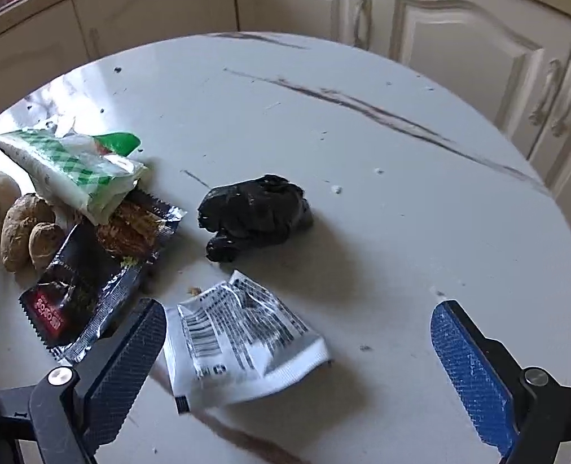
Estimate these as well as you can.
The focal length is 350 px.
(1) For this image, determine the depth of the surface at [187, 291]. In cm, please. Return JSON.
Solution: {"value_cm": 14.0}
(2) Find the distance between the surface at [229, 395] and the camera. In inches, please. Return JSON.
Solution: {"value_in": 4.1}
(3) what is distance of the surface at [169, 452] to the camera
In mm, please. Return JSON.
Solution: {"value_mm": 99}
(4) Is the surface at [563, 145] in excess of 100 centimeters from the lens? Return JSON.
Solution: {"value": false}
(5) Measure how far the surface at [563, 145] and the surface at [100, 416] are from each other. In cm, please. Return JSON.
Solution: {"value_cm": 68.0}
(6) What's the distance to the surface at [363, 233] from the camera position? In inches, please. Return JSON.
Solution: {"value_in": 6.1}
